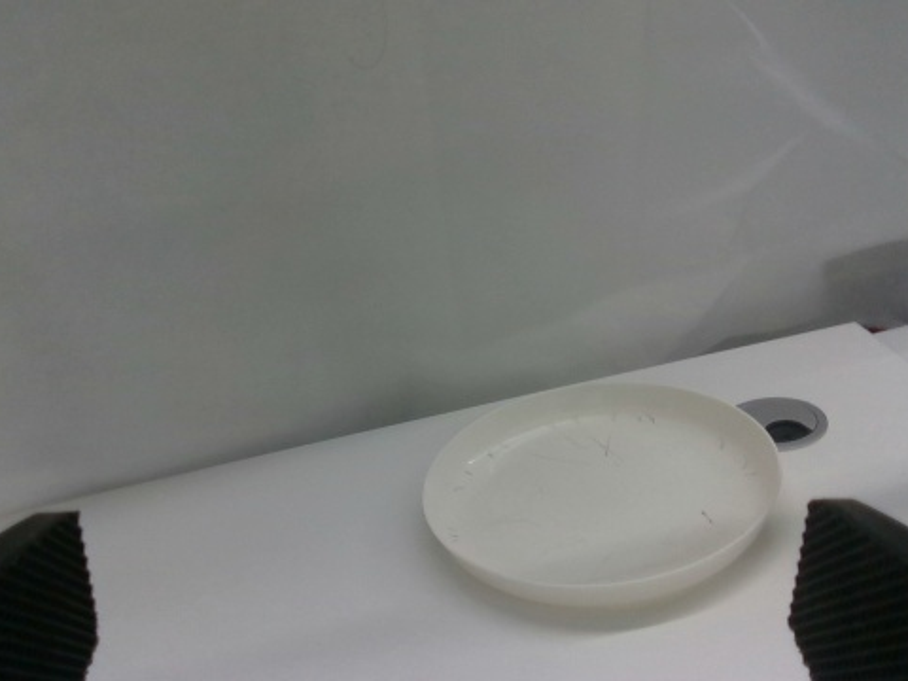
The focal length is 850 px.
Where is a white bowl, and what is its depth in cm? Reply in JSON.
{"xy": [604, 487], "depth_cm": 45.7}
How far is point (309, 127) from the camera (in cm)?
52.0
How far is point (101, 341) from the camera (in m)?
0.559
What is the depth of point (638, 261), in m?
0.590
